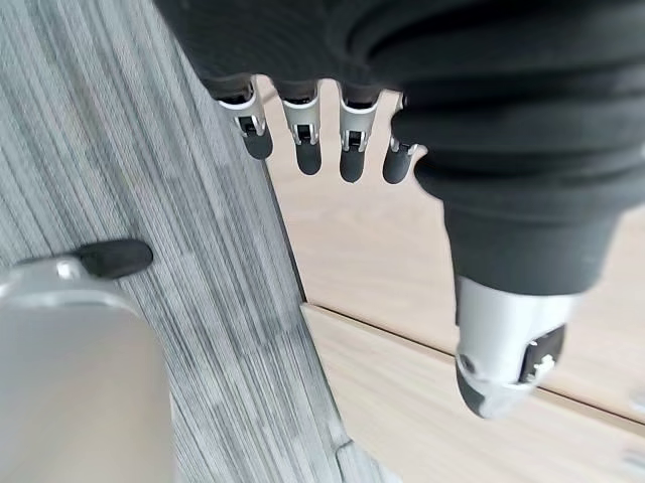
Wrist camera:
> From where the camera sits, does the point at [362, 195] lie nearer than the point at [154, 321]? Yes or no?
yes
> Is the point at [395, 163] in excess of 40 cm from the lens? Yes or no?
no
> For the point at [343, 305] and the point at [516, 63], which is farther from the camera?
the point at [343, 305]
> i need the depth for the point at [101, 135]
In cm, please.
~49.8 cm
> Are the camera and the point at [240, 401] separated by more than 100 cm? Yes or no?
no
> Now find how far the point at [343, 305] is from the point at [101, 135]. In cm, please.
~50.4 cm
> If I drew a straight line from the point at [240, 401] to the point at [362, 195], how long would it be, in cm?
~52.8 cm
